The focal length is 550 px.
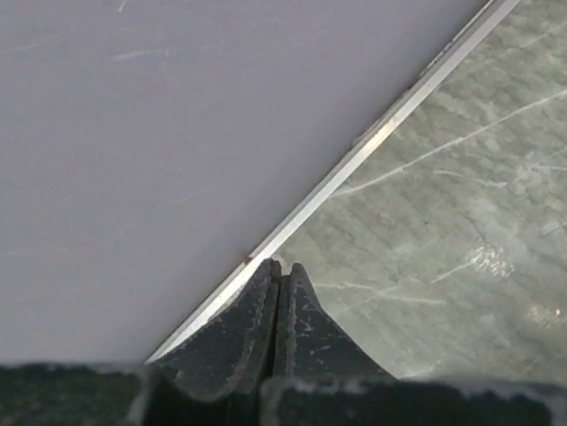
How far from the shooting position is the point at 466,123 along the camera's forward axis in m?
0.347

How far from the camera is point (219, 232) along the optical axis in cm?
40.1

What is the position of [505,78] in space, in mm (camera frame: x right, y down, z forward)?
(140, -85, 340)

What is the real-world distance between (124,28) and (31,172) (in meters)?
0.086

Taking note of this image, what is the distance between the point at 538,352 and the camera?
303 mm

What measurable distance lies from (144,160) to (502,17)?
242mm

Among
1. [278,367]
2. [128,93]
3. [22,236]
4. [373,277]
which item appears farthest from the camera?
[373,277]

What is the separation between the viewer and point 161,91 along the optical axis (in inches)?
10.97

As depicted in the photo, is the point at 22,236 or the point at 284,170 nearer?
the point at 22,236

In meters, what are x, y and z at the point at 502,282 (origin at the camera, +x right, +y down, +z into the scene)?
(0.130, 0.041, 0.320)

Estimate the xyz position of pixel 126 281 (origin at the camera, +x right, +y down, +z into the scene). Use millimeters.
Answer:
(-107, 47, 384)

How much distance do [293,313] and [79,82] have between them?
188 mm

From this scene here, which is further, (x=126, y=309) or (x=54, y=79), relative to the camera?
(x=126, y=309)

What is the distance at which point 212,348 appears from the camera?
0.087 metres

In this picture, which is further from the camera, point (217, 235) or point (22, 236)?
point (217, 235)

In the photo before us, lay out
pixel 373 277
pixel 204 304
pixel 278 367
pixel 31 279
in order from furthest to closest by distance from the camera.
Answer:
pixel 204 304 → pixel 373 277 → pixel 31 279 → pixel 278 367

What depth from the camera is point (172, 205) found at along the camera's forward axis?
352mm

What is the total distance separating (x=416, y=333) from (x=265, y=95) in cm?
17.2

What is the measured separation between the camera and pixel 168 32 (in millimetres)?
256

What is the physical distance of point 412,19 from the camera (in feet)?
1.155

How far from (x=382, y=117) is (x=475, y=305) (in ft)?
0.456

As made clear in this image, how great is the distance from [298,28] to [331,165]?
0.376 ft

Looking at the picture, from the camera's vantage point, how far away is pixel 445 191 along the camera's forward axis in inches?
13.61
